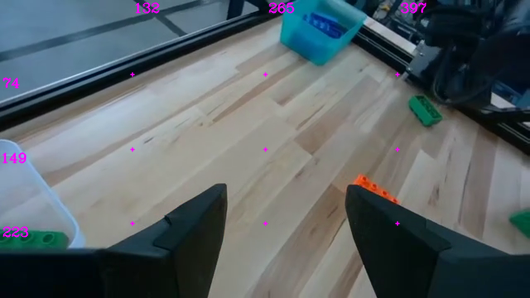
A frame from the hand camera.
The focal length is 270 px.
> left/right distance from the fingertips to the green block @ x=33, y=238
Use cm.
left 21.0
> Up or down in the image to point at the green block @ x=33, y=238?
down
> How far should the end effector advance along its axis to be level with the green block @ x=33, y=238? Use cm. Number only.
9.0
